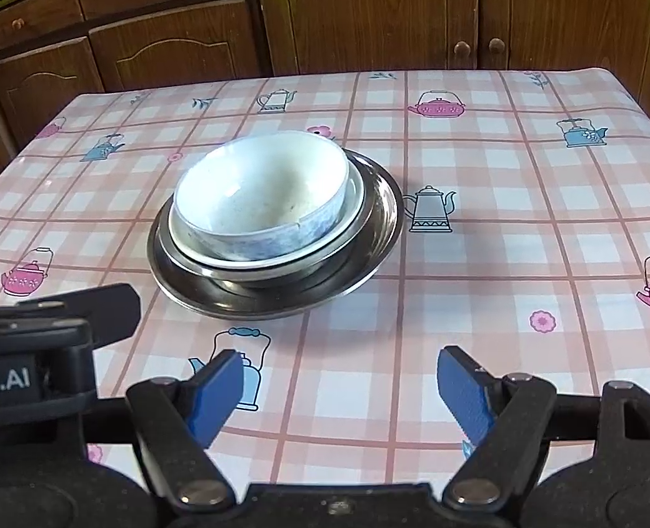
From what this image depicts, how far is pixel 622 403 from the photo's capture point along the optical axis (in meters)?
0.075

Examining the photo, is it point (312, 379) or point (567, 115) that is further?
point (567, 115)

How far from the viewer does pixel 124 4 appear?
28.36 inches

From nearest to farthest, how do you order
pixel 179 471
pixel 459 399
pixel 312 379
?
pixel 179 471, pixel 459 399, pixel 312 379

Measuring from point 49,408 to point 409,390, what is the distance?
0.234 meters

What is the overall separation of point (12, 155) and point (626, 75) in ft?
4.645

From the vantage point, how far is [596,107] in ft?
1.538

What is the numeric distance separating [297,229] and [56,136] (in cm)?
52.9

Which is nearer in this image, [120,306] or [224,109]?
[120,306]

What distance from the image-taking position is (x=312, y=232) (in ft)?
0.972

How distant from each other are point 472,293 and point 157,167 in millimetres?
368

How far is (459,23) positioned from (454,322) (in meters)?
0.560

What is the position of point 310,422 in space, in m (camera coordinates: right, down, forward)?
(-0.009, 0.096, 0.271)

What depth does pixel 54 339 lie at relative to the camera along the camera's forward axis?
7.8 cm

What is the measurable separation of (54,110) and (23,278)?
70.4cm

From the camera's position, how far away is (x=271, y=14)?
702 millimetres

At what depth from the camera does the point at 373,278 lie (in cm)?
34.4

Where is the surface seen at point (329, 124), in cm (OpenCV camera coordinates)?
(0.5, -15.9, 51.4)

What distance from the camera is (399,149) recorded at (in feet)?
1.516

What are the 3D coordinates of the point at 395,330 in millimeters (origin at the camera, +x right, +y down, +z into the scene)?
(48, 45, 310)

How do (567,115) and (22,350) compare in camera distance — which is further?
(567,115)

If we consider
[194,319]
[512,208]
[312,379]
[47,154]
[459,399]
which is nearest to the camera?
[459,399]

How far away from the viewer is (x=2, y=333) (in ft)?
0.242
